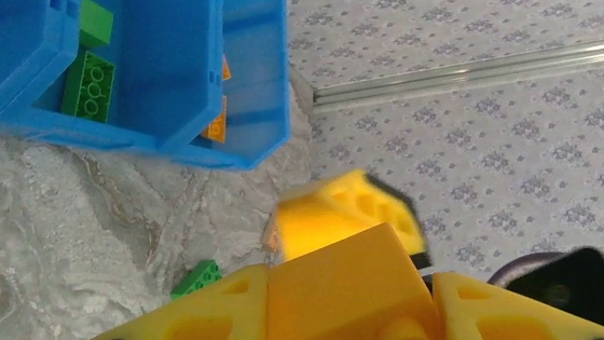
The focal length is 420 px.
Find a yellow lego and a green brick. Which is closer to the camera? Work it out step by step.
Yellow lego: pixel (343, 291), depth ≈ 7.7 cm
Green brick: pixel (194, 280), depth ≈ 48.3 cm
Comparison: 7.7 < 48.3
Answer: yellow lego
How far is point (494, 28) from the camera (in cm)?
76.5
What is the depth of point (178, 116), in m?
0.39
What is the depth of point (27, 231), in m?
0.33
